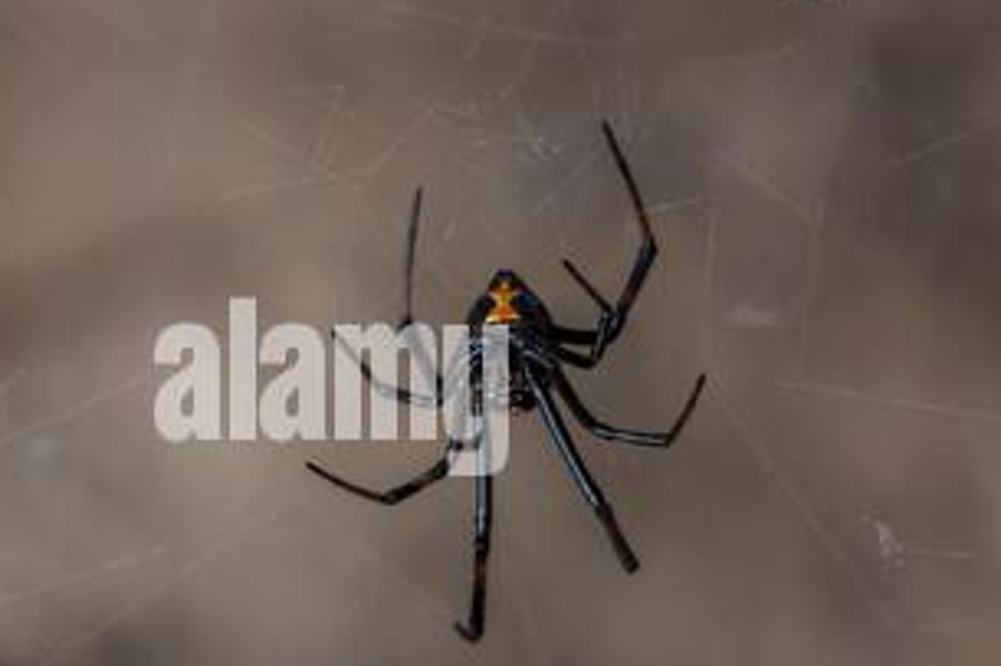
Q1. Let me know the depth of the spider near 530,385. Tell me briefly.
A1. Seen from the camera, the spider near 530,385 lies at a depth of 5.5 inches.

Q2. How far apart, point to point, are the point at 871,231 and the spider near 530,385? Tell me briefly.
A2. distance from the point at 871,231 to the spider near 530,385 is roughly 1.2 inches

Q3. Judge whether the point at 871,231 lies more than 4.5 inches away from the camera. Answer yes or no.
A3. yes

